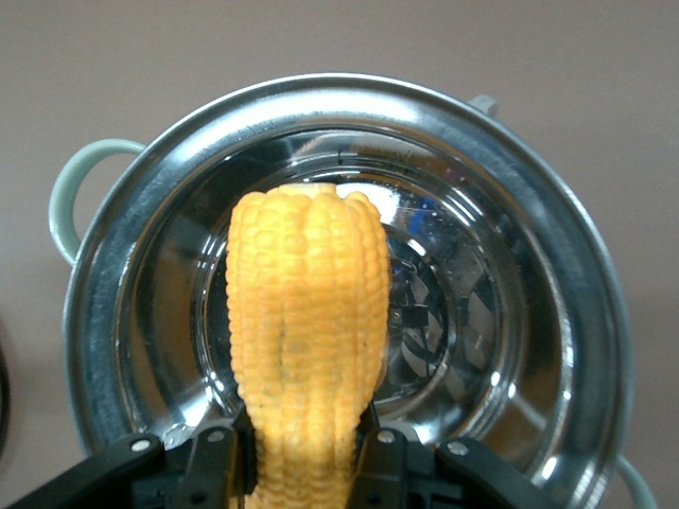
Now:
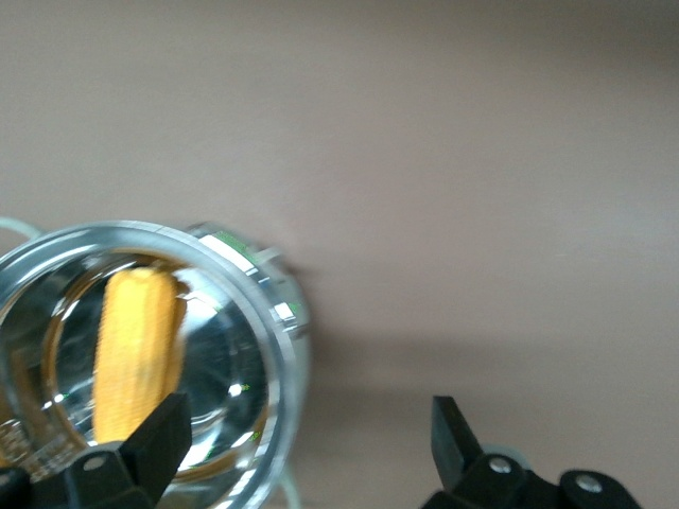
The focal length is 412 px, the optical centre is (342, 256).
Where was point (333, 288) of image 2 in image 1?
hidden
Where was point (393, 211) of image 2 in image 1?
[607, 45]
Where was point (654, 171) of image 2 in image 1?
out of view
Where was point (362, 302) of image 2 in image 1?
[590, 189]
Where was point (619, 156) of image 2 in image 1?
out of view
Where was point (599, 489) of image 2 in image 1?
on the gripper
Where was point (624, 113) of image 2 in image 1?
out of view
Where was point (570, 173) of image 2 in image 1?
out of view
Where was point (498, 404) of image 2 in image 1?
out of view
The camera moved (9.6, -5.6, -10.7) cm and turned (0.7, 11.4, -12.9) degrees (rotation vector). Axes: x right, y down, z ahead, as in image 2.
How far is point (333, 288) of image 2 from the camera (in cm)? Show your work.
In image 1: hidden, so can't triangulate
Depth by eye ≈ 41.2 cm
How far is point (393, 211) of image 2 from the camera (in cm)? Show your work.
In image 1: (607, 45)
Lens distortion: small
Corrected for the turn = (607, 45) rotated by (-0.7, -11.4, 12.9) degrees = (536, 122)
Parallax in x = 536 - 393 = 143 px
Pixels from centre = 536 - 342 = 194 px
Depth = (focal length × move right - pixels from centre × move ahead) / parallax = (412 × 9.6 - 194 × (-10.7)) / 143 = (3955.2 - (-2075.8)) / 143 = 6031 / 143 = 42.2 cm
